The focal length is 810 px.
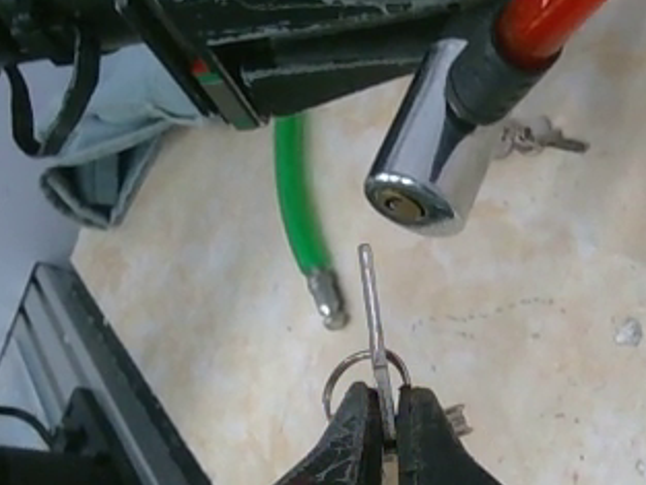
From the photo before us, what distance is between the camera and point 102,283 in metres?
0.602

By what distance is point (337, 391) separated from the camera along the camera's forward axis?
33.8 centimetres

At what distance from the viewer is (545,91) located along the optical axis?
0.285 metres

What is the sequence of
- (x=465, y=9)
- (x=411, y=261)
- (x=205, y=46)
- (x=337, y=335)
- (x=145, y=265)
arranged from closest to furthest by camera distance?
(x=465, y=9) < (x=205, y=46) < (x=411, y=261) < (x=337, y=335) < (x=145, y=265)

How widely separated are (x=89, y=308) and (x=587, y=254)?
1.483ft

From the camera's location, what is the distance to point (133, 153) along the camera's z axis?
0.593m

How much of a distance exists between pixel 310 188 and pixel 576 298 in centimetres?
18.0

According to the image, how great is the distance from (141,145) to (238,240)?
173 mm

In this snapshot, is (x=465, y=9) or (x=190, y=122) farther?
(x=190, y=122)

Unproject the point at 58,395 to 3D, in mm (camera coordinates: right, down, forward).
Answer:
(-192, 113, 612)

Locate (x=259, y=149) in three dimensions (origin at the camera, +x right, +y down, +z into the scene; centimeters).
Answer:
(-3.4, -5.0, 45.6)

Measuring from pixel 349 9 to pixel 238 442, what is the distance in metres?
0.251

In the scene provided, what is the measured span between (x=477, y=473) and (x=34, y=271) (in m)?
0.700

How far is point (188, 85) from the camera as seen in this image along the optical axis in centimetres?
23.4

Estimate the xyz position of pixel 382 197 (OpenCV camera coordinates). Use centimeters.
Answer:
(1.4, -1.0, 18.4)

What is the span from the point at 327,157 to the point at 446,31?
200 mm

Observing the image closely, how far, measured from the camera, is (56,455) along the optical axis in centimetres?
47.5

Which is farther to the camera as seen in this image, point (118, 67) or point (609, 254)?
point (118, 67)

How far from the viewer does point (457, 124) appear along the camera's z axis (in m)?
0.179

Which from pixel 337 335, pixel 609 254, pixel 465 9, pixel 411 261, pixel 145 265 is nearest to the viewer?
pixel 465 9

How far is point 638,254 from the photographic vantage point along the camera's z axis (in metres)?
0.234

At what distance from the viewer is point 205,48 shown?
0.219m

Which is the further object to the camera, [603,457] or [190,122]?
[190,122]
